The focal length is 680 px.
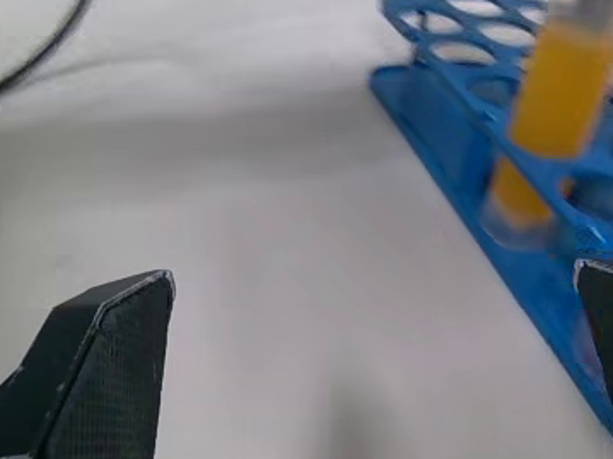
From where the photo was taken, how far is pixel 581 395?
0.208m

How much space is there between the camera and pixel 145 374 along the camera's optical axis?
0.089 meters

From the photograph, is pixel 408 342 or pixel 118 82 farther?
pixel 118 82

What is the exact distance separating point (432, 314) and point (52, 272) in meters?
0.133

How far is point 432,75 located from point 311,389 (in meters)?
0.157

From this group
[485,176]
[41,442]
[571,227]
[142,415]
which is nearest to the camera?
[41,442]

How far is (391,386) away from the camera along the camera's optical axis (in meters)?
0.205

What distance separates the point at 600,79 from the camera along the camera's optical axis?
0.733 feet

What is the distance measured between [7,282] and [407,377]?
0.138 metres

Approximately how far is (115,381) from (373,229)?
19.7 centimetres

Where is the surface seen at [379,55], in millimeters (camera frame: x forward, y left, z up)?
(389, -42, 98)

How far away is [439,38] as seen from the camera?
1.015 feet

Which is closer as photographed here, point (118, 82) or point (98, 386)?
point (98, 386)

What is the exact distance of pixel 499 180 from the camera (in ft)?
0.814

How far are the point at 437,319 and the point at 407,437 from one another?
0.172 feet

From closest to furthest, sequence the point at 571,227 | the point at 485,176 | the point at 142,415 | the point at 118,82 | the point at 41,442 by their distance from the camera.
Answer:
the point at 41,442
the point at 142,415
the point at 571,227
the point at 485,176
the point at 118,82

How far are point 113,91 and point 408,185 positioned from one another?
0.497ft

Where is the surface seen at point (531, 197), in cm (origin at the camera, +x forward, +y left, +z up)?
(23.7, -8.0, 1.1)

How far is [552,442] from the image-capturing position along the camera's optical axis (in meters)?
0.193

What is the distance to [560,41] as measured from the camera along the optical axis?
8.50 inches

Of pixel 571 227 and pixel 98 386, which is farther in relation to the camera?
pixel 571 227

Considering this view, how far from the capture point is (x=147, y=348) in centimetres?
9.1

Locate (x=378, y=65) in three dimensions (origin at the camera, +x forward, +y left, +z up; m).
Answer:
(0.379, -0.040, 0.090)
